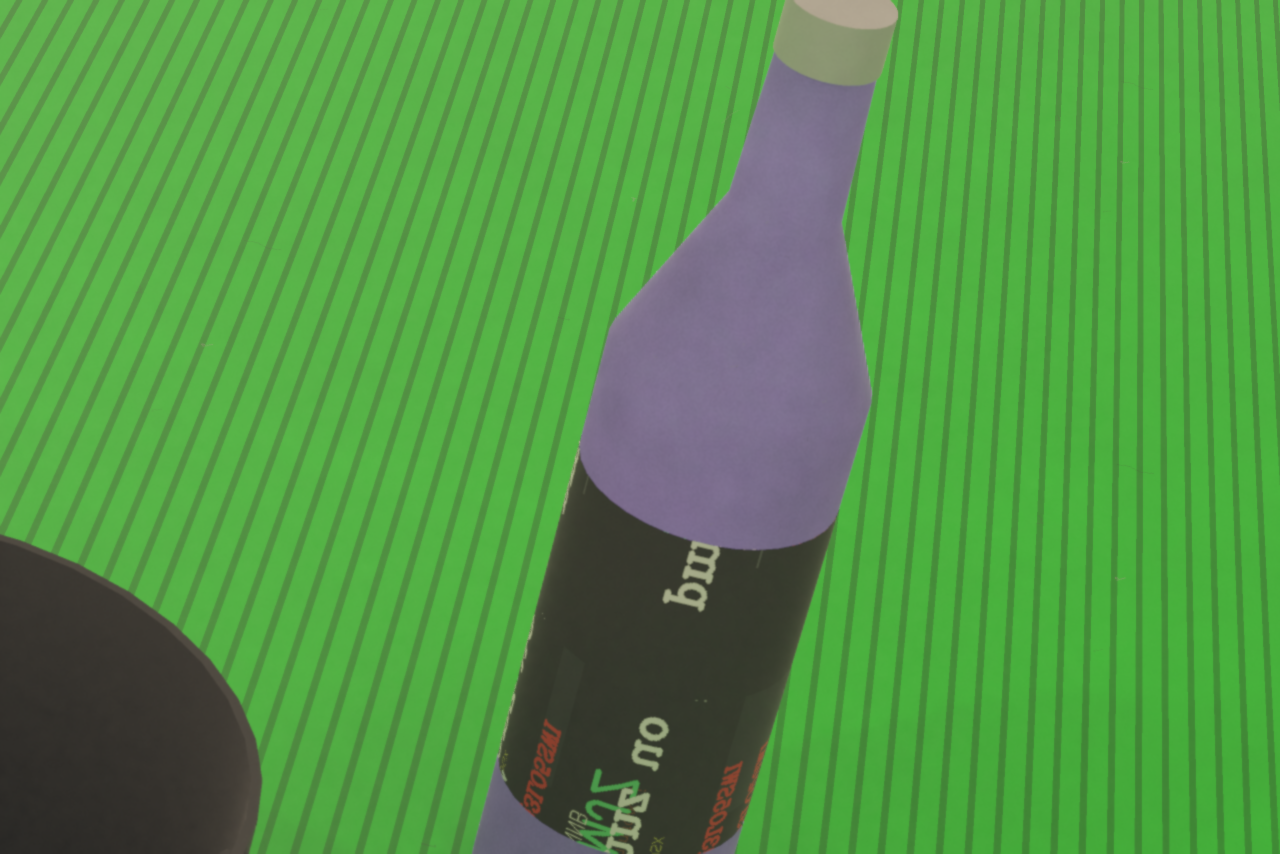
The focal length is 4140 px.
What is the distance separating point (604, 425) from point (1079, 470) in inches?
16.40

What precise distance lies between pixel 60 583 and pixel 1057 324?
1.946 ft

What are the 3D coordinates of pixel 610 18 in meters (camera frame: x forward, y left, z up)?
(1.758, 0.013, 0.174)

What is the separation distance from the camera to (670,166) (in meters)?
1.656

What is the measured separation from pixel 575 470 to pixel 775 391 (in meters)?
0.075

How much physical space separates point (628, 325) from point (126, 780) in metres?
0.186

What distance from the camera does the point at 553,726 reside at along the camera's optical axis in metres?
1.187

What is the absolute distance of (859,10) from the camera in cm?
109.4

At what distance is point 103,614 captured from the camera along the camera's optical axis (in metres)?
1.123

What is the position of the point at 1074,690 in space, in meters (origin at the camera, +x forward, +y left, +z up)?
(1.399, -0.147, -0.089)

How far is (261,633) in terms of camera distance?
1.319 meters

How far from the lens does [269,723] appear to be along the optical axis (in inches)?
50.37

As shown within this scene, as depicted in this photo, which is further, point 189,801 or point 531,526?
point 531,526

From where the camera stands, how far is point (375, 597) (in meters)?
1.351

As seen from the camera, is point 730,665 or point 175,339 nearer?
point 730,665

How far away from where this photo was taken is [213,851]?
109.6cm

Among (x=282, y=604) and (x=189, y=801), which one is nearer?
(x=189, y=801)
